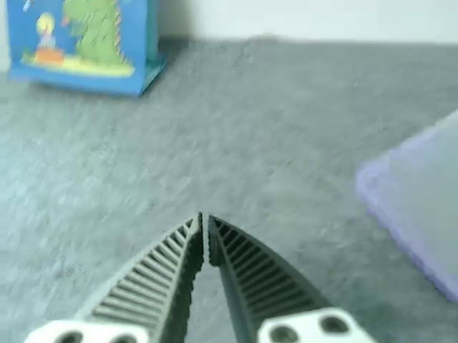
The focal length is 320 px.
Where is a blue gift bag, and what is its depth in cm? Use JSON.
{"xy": [96, 46], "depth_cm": 39.4}
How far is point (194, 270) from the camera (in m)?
0.113
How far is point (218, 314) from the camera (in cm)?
23.0
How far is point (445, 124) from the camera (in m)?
0.322
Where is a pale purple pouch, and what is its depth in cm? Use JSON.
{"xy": [408, 187], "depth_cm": 28.2}
